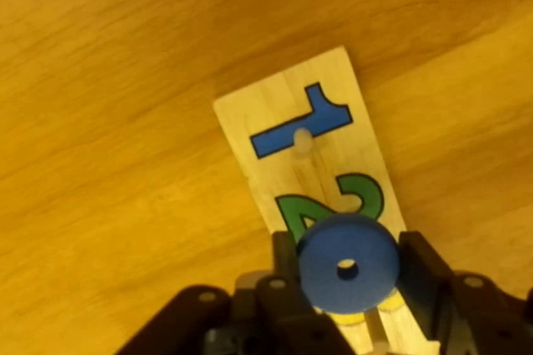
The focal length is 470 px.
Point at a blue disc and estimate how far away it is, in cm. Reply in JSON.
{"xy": [348, 246], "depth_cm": 16.0}
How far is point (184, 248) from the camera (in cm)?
21.6
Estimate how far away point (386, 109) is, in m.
0.191
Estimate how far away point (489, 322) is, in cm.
10.2
